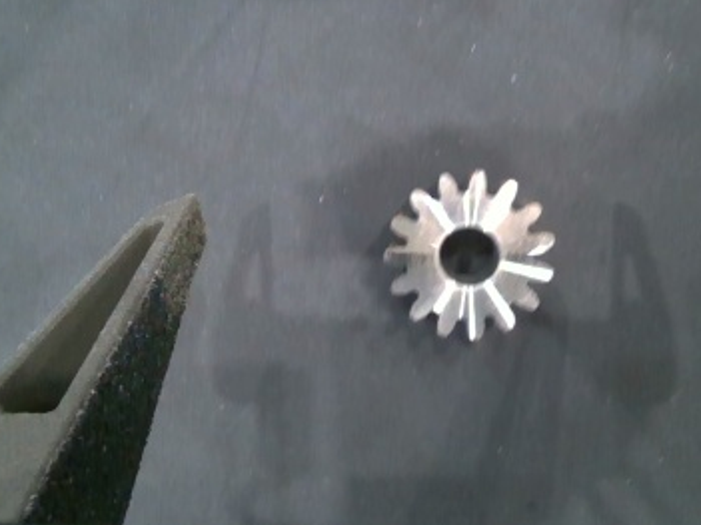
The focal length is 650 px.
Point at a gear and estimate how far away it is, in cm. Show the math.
Position in the image: (470, 258)
Opposite edges: (411, 198), (521, 308)
Span in pixels = sqrt((521 - 411)^2 + (308 - 198)^2) = 156 px
Physical span ≈ 3.9 cm
Distance = focal length * physical span / span in pixels = 650 * 3.9 / 156 = 16.2 cm
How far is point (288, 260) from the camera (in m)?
0.19
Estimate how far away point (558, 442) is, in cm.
18.8
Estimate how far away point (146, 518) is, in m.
0.20
